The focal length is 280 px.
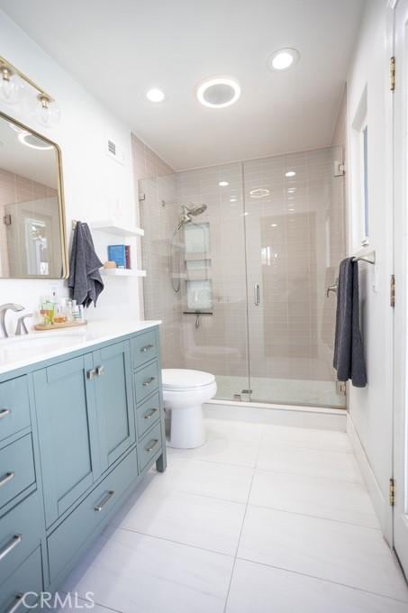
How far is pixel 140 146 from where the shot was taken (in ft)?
8.49

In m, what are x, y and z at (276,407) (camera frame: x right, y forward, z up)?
(0.59, 2.32, -0.82)

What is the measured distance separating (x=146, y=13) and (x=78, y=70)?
0.60 meters

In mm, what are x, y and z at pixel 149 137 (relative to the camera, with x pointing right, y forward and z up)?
(-483, 2549, 1511)

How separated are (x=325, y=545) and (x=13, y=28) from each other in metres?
2.84

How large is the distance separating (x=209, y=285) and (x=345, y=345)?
1.72 meters

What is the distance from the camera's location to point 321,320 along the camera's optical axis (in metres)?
2.78

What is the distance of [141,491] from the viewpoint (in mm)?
1578

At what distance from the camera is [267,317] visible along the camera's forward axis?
3.02m

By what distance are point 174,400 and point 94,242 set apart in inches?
47.9

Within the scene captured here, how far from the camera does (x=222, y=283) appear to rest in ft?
9.90

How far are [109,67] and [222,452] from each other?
101 inches

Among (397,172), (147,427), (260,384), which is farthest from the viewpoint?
(260,384)

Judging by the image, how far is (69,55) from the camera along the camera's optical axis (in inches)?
65.5

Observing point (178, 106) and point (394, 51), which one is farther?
point (178, 106)

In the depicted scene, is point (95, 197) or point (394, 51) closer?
point (394, 51)

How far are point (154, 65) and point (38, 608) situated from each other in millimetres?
2571

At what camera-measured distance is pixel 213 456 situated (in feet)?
6.19

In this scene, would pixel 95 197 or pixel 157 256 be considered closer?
pixel 95 197

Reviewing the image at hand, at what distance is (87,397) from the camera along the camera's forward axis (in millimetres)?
1100

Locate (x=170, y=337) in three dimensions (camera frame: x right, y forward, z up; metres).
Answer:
(-0.35, 2.96, -0.32)

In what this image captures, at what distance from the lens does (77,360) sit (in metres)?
1.06

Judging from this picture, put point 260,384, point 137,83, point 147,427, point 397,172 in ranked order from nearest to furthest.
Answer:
point 397,172 → point 147,427 → point 137,83 → point 260,384
